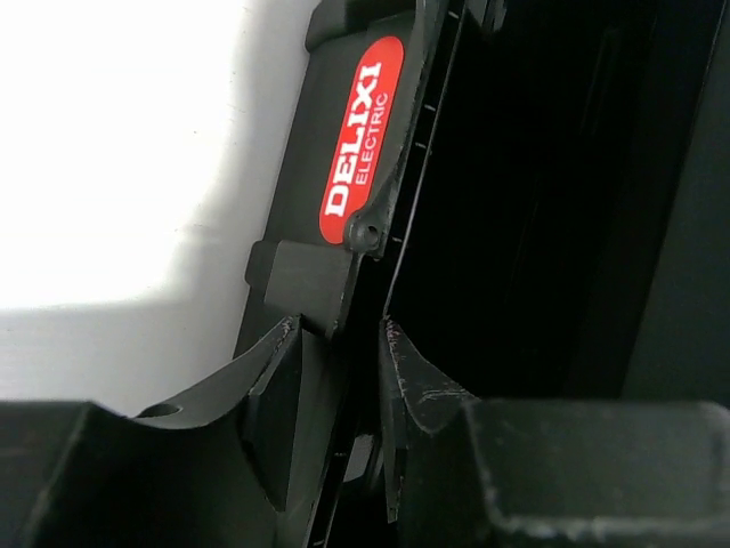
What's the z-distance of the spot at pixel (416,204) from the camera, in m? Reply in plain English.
The spot at pixel (416,204) is at a depth of 0.147 m.
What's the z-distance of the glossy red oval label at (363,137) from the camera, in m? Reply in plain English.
The glossy red oval label at (363,137) is at a depth of 0.159 m.
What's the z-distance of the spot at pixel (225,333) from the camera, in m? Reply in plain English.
The spot at pixel (225,333) is at a depth of 0.220 m.
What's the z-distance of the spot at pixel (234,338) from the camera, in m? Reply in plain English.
The spot at pixel (234,338) is at a depth of 0.225 m.
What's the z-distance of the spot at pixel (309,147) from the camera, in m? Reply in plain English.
The spot at pixel (309,147) is at a depth of 0.193 m.
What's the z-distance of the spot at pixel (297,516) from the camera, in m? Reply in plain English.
The spot at pixel (297,516) is at a depth of 0.141 m.
